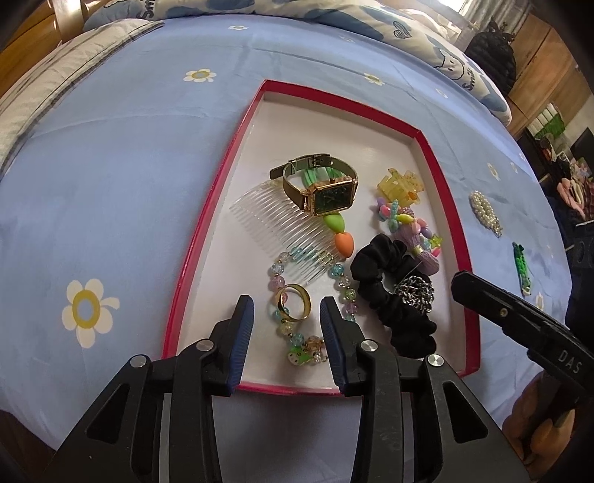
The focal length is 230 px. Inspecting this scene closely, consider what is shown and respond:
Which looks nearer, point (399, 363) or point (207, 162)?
point (399, 363)

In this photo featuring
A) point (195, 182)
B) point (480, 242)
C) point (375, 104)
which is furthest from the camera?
point (375, 104)

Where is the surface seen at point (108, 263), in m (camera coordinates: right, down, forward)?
(-0.118, 0.013, 0.119)

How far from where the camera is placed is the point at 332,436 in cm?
10.1

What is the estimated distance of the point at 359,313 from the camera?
14.2 cm

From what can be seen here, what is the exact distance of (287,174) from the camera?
0.170 meters

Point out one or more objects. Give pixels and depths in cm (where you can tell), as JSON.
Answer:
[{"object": "green clip", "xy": [522, 266]}, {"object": "pearl bracelet", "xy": [485, 212]}, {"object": "gold watch", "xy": [327, 191], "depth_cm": 13.9}, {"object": "red-rimmed white tray", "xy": [208, 219], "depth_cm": 13.0}]

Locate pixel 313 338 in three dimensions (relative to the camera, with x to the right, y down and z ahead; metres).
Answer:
(0.016, 0.055, 0.126)

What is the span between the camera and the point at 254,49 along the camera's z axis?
29.8 cm

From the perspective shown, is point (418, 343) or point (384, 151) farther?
point (384, 151)

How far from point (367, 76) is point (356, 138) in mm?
240

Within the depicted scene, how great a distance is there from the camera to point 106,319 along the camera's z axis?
0.103 m

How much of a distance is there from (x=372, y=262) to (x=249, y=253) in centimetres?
8.0

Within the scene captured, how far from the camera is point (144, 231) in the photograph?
135 millimetres

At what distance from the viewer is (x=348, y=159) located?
20.9 cm

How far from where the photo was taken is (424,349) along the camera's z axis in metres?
0.120

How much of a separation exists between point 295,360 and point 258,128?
7.97 inches

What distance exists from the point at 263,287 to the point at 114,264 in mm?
101
